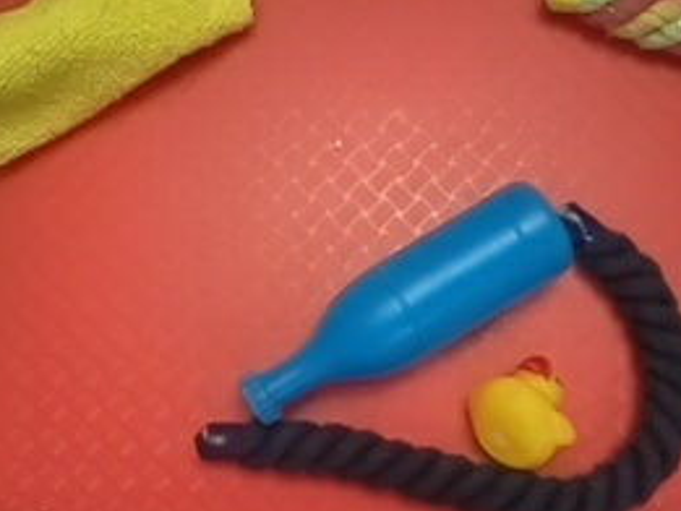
- Please tell me the depth of the tray located at (116, 298) as seen from the camera. (Unit: centimetres) A rough figure will do. Format: JSON
- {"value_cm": 29}
- Would you say the yellow duck located at (517, 421) lies more than 10 cm from where the camera is? Format: JSON
- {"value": true}
- From where this photo was taken, how far away is the blue bottle located at (431, 293) (centimetres)? A rough figure will do. Format: JSON
- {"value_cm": 26}
